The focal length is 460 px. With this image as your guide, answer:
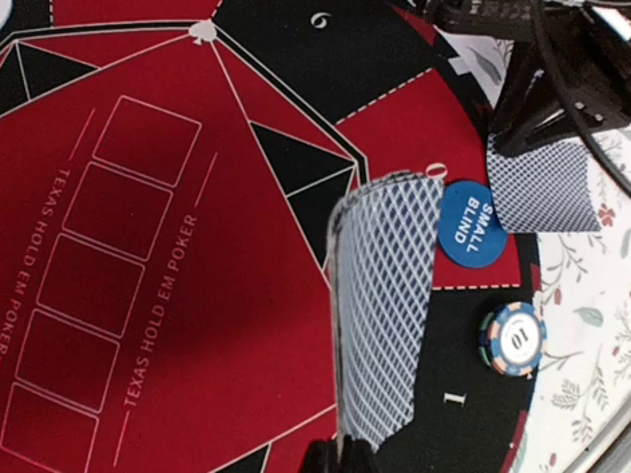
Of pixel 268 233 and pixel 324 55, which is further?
pixel 324 55

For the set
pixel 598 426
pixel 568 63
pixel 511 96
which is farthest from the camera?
pixel 598 426

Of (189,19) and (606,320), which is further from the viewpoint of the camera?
(606,320)

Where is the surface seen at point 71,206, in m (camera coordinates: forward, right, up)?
(0.194, -0.115, 0.014)

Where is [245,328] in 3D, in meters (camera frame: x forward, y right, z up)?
(0.205, -0.032, -0.042)

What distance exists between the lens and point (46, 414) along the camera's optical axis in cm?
17.6

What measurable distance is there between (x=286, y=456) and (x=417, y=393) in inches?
2.86

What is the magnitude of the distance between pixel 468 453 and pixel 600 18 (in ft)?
0.745

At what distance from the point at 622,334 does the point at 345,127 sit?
0.235 metres

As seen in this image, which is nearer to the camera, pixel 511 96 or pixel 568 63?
pixel 568 63

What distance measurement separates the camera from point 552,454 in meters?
0.234

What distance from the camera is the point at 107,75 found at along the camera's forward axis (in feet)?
0.680

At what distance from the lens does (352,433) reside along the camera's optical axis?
0.103m

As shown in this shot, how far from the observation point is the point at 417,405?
21.7 cm

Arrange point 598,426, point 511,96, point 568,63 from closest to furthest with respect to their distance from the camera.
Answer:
point 568,63 → point 511,96 → point 598,426

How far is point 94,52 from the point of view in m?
0.207

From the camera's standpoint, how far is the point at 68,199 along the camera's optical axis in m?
0.194

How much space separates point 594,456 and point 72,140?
1.196ft

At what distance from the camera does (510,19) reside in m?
0.150

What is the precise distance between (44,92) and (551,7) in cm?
25.0

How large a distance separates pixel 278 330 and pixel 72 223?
10.9 centimetres

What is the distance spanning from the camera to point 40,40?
20.1cm

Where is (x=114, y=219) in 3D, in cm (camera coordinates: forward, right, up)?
(19.8, -9.4, 0.7)
